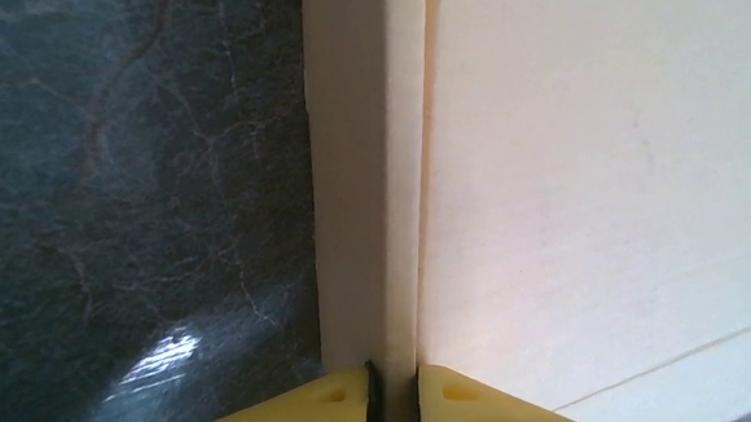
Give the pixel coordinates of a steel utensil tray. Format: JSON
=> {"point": null}
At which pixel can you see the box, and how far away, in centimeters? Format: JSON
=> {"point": [598, 150], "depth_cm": 10.5}
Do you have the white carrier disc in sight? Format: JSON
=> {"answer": false}
